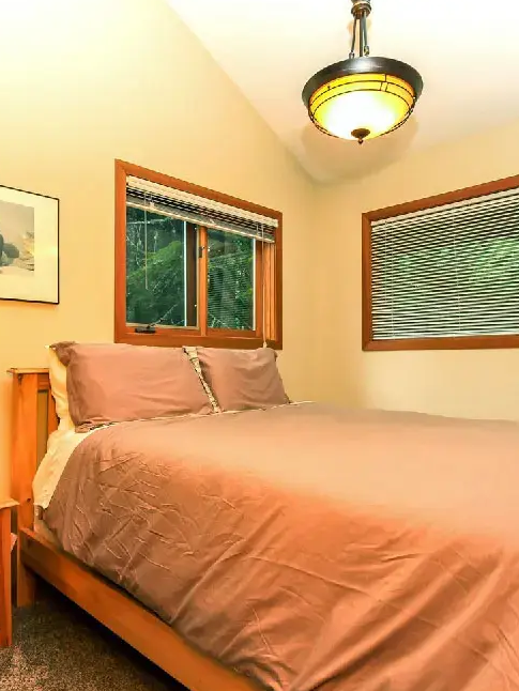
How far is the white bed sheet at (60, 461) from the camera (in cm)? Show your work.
Edges: (88, 430), (38, 508)
Actual span ~ 35.8 cm
Span in pixels = sqrt((88 - 38)**2 + (508 - 430)**2) = 93 px
Focal length ~ 510 px
Distance from the camera = focal length * actual span / span in pixels = 510 * 35.8 / 93 = 196.3 cm
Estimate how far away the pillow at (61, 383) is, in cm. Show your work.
Edges: (54, 346), (64, 430)
Actual span ~ 35.7 cm
Span in pixels = sqrt((64 - 54)**2 + (430 - 346)**2) = 85 px
Distance from the camera = focal length * actual span / span in pixels = 510 * 35.7 / 85 = 214.2 cm
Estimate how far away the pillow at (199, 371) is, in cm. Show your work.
Edges: (189, 346), (220, 411)
Actual span ~ 36.3 cm
Span in pixels = sqrt((220 - 189)**2 + (411 - 346)**2) = 72 px
Distance from the camera = focal length * actual span / span in pixels = 510 * 36.3 / 72 = 257.1 cm
